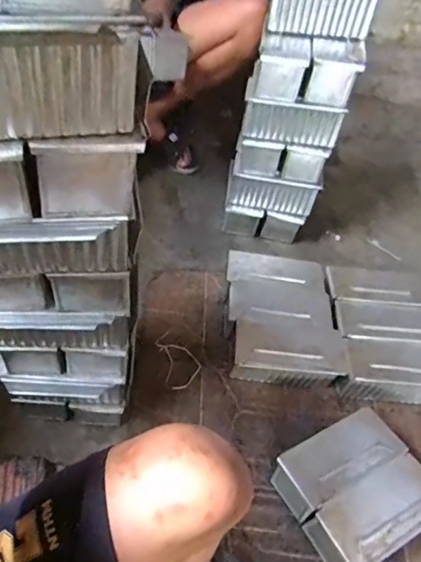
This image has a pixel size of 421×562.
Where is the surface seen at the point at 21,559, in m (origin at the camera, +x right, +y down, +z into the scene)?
(-0.162, 0.238, 0.363)

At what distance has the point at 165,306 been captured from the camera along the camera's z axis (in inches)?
40.26

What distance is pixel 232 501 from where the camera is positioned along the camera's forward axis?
358 millimetres

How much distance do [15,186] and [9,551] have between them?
31.9 centimetres

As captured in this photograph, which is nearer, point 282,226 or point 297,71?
point 297,71

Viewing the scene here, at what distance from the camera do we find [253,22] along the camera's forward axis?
1205 mm

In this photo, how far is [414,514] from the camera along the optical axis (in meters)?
0.713

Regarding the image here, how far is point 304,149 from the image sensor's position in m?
1.062

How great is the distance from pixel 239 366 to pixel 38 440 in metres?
0.397

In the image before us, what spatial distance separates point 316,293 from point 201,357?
0.278 metres

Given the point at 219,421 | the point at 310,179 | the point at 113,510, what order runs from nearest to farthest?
the point at 113,510
the point at 219,421
the point at 310,179

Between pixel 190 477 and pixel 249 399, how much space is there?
0.555 m

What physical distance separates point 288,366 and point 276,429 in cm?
11.8

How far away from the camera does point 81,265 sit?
0.488 meters

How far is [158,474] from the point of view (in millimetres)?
356

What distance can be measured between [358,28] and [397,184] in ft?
2.079

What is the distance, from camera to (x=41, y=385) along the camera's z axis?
67.1 centimetres

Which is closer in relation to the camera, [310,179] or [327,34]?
[327,34]

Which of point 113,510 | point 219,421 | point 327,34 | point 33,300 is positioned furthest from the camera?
point 327,34

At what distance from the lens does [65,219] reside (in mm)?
422

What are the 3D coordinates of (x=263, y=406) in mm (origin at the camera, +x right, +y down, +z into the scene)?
(98, 241, 881)

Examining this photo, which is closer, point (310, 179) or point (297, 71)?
point (297, 71)

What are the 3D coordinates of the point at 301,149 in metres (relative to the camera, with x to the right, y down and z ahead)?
(0.193, -0.282, 1.061)
